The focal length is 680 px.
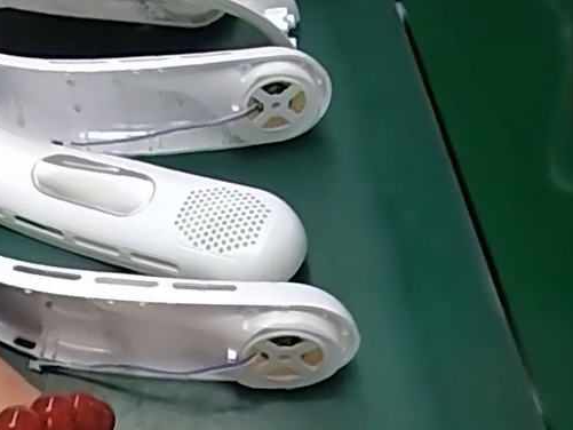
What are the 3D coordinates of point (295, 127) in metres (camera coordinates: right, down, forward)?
(0.005, -0.044, 0.340)

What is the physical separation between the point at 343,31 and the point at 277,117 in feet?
0.34

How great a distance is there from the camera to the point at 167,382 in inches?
10.85

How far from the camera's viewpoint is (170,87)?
0.32m

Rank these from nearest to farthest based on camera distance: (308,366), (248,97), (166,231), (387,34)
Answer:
(308,366) → (166,231) → (248,97) → (387,34)

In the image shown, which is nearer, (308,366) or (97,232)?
(308,366)

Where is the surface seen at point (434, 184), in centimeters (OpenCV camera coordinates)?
(7.2, -1.5, 33.7)

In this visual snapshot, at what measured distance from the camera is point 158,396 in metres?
0.27

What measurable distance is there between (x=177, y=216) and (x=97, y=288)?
59 mm

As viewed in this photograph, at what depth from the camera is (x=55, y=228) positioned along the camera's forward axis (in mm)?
301

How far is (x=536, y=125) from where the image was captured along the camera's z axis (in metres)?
0.46

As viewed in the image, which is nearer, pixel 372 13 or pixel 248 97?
pixel 248 97

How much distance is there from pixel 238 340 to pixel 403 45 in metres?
0.23

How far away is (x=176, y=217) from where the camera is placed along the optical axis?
0.29 m

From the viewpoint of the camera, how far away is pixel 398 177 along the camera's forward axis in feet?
1.13

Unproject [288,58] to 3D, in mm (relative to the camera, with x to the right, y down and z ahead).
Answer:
(1, -74, 319)

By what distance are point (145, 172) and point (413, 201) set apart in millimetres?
130

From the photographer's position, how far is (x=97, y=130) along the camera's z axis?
336mm

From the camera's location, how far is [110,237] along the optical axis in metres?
0.29

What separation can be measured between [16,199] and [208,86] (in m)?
0.10

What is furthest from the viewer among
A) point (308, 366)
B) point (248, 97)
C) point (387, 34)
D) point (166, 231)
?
point (387, 34)

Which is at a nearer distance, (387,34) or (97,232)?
(97,232)

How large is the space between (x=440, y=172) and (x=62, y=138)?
19.1cm
